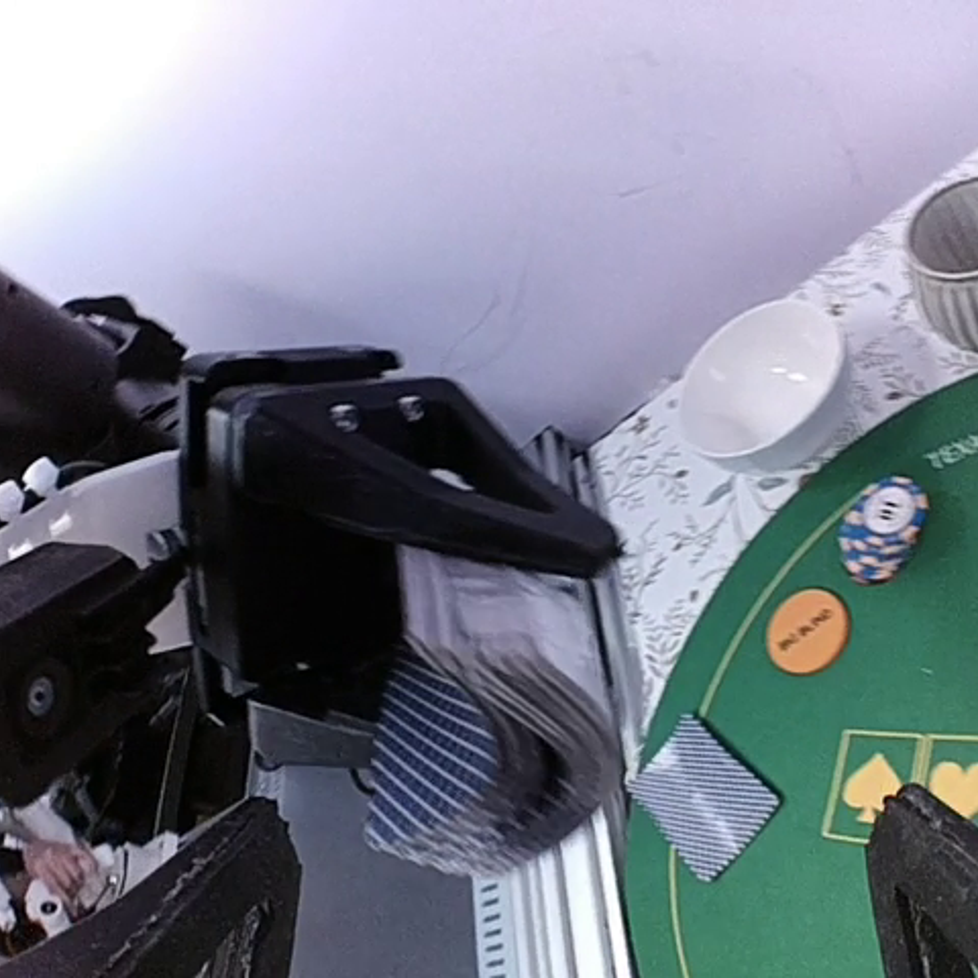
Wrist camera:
Which side, right or left, should the arm veer to avoid clipping the white ceramic bowl near (763, 388)?
[A] right
[B] left
B
A puck slides from the diamond-backed playing card near (703, 799) horizontally toward the right border of the image. Will it go over the image's central vertical line?
[A] yes
[B] no
B
Compared with panning right, does panning the camera left carry more or less chance of the orange disc blocking the middle of the view?
[A] less
[B] more
A
If the next step is grabbing the orange disc, which way, right or left in the camera image, should the gripper head?
[A] right
[B] left
A
